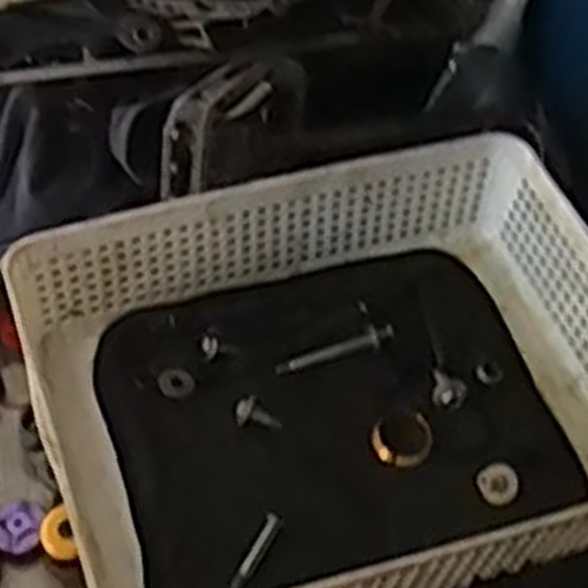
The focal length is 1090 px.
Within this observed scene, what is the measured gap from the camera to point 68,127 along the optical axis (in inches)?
29.23

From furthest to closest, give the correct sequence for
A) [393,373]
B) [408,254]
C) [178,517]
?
[408,254] → [393,373] → [178,517]

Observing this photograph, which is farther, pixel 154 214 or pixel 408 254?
pixel 408 254

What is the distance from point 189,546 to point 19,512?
0.366 ft

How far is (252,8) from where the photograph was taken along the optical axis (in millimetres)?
738

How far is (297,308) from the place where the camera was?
26.28 inches

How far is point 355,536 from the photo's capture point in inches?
23.37

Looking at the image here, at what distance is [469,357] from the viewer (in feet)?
2.164

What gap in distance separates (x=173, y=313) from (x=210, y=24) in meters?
0.204

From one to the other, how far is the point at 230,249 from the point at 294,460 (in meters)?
0.141

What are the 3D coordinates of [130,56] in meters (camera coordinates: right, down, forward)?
(-0.111, -0.161, 0.731)

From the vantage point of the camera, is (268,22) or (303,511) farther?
(268,22)

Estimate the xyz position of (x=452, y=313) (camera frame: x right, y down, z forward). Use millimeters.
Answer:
(98, 12, 681)

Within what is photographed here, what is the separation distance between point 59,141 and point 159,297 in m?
0.154

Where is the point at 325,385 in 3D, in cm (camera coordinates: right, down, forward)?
(1.8, 5.4, 64.4)

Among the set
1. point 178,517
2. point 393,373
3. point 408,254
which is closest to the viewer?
point 178,517

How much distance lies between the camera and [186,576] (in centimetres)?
56.9

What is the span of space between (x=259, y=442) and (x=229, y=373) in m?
0.051

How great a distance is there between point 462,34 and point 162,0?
0.215 m

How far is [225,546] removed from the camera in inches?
22.80

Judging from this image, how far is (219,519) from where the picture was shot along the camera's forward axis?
1.929 ft

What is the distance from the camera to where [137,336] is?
2.156ft
